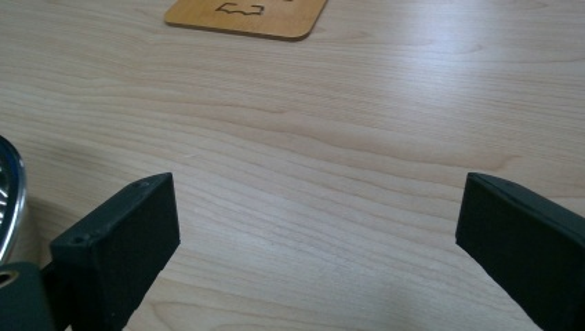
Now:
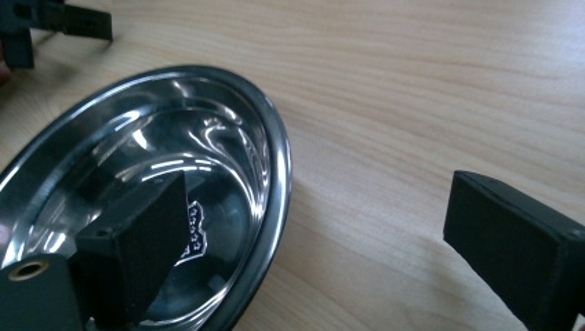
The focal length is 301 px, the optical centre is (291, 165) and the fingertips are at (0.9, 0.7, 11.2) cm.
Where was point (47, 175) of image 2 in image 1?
out of view
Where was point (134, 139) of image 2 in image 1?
out of view
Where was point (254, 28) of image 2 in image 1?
[65, 79]
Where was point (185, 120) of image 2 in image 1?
out of view
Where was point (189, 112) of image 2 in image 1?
out of view
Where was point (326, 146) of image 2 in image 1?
[113, 183]
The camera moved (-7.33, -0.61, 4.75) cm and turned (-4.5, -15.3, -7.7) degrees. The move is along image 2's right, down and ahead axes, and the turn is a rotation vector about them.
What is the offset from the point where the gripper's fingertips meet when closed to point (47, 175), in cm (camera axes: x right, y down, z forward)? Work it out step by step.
In image 1: out of view, so can't triangulate
Depth by eye ≈ 15.0 cm
Right of the camera = (x − centre x) × depth / focal length = (47 − 291) × 15.0 / 301 = -12.2 cm
Down from the camera = (y − centre y) × depth / focal length = (175 − 165) × 15.0 / 301 = 0.5 cm
Offset = (right, down, depth) − fingertips = (-12.2, 0.5, 15.0) − (0.9, 0.7, 11.2) = (-13.1, -0.2, 3.8) cm
Is that point where the fingertips would close? no
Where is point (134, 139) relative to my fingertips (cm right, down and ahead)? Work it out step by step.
In image 1: out of view, so can't triangulate
Depth by eye ≈ 15.9 cm
Right of the camera = (x − centre x) × depth / focal length = (134 − 291) × 15.9 / 301 = -8.3 cm
Down from the camera = (y − centre y) × depth / focal length = (139 − 165) × 15.9 / 301 = -1.4 cm
Offset = (right, down, depth) − fingertips = (-8.3, -1.4, 15.9) − (0.9, 0.7, 11.2) = (-9.2, -2.1, 4.7) cm
Is that point where the fingertips would close? no
